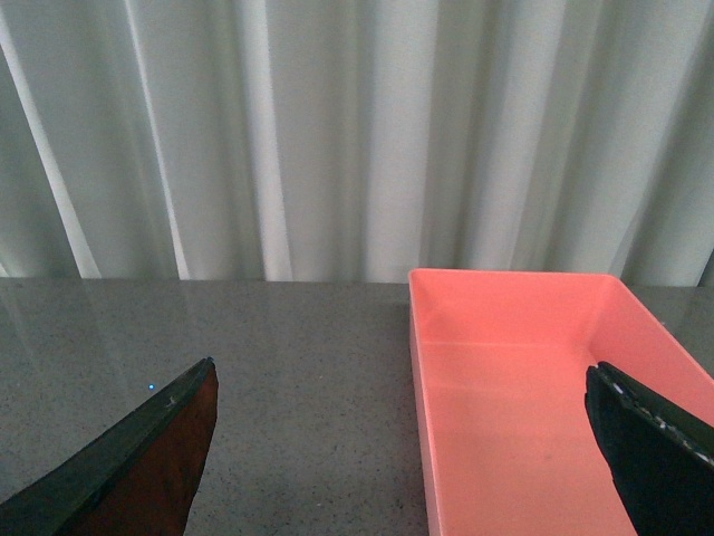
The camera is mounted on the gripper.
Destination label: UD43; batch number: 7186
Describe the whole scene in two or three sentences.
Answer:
An empty salmon-pink bin sits on the right side of a speckled dark grey surface, with pale grey curtains hanging behind it. Two dark gripper fingers reach in from the lower left and lower right, and the surface between the left finger and the bin is bare.
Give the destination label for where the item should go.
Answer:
UD43
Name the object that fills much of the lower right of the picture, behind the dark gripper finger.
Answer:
An empty salmon-pink bin
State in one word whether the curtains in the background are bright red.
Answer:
Grey
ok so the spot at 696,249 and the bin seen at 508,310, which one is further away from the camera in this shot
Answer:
the spot at 696,249
